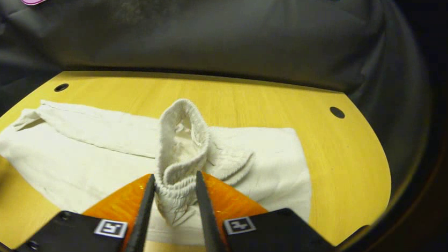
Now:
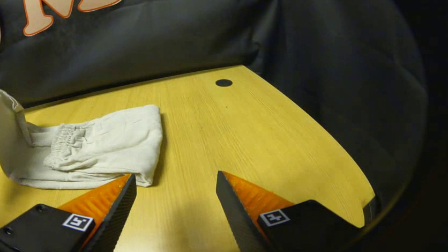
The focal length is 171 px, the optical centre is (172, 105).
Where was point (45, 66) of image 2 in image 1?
[122, 23]
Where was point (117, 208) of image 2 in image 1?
on the gripper
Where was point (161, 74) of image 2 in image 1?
[273, 78]
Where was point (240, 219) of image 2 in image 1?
on the gripper
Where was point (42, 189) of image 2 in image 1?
hidden
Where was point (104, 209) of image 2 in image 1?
on the gripper
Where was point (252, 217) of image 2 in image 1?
on the gripper
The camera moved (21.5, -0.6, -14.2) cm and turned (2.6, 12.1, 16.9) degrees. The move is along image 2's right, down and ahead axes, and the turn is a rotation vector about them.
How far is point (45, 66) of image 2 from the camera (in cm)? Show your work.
In image 1: (122, 23)
Lens distortion: too large to triangulate
Depth by eye ≈ 54.3 cm
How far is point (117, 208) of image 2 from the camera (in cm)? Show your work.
In image 1: it moves with the camera, so can't triangulate
Depth by eye ≈ 8.8 cm
